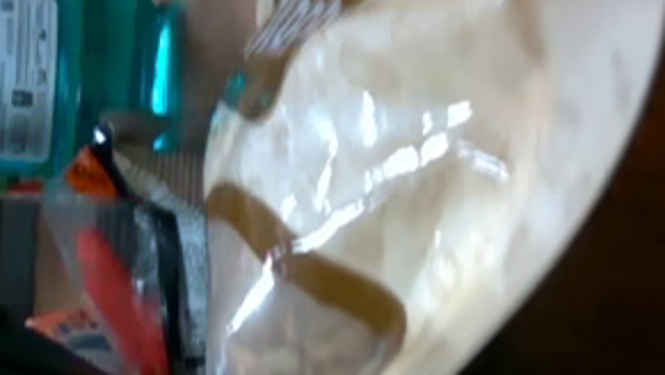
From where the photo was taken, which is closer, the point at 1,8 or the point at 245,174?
the point at 245,174

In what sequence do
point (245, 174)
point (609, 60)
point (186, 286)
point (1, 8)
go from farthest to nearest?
1. point (1, 8)
2. point (186, 286)
3. point (245, 174)
4. point (609, 60)

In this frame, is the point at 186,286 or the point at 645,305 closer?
the point at 645,305

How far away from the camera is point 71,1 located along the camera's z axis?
0.27m

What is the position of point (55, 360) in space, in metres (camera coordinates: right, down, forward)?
(-0.073, 0.046, 0.191)

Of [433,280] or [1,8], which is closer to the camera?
[433,280]

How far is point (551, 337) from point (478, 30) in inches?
1.70

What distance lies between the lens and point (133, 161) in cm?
18.1

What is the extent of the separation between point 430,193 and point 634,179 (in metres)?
0.03

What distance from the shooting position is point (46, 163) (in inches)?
10.55

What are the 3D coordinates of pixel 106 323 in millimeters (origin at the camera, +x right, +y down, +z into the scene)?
(-63, 38, 204)

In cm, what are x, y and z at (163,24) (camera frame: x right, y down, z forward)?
(-6.2, -6.0, 27.5)

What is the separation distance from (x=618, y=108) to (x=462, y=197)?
0.065ft

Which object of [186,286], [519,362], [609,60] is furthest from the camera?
[186,286]

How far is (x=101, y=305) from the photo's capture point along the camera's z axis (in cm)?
20.3

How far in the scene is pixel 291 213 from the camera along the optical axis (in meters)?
0.11

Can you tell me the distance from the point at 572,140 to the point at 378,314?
1.37 inches

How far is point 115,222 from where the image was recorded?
0.640 feet

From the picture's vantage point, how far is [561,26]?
7.4 centimetres

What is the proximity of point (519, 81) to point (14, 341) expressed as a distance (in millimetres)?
166

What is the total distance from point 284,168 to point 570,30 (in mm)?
53

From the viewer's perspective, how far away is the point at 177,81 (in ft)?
0.85

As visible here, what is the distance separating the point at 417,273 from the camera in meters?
0.09
